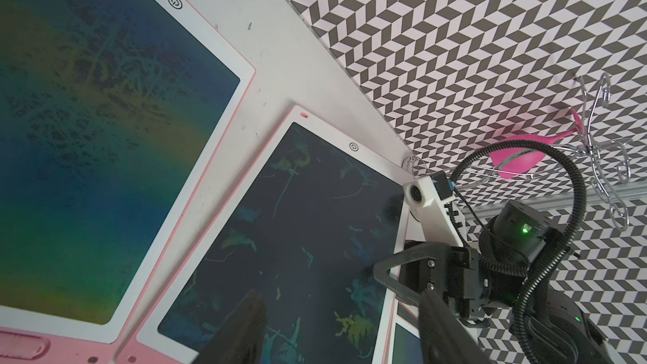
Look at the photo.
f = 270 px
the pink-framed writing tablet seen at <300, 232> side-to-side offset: left by 2 centimetres
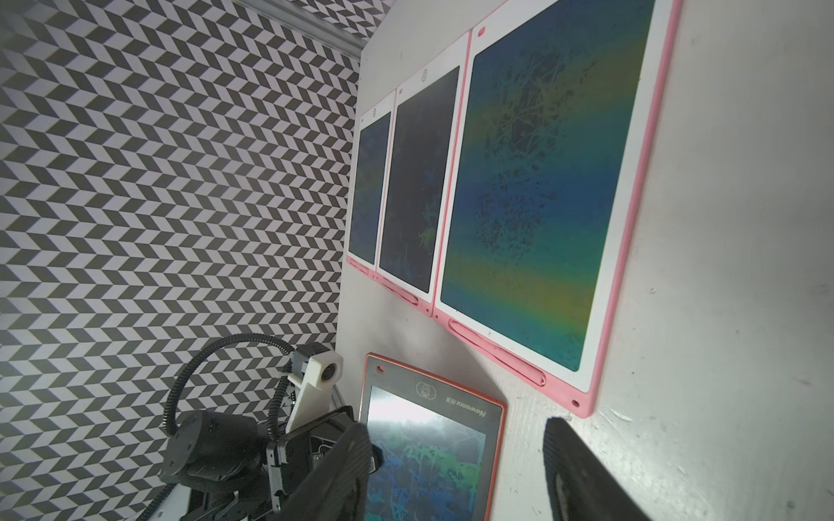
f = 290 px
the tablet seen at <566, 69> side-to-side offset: right by 9 centimetres
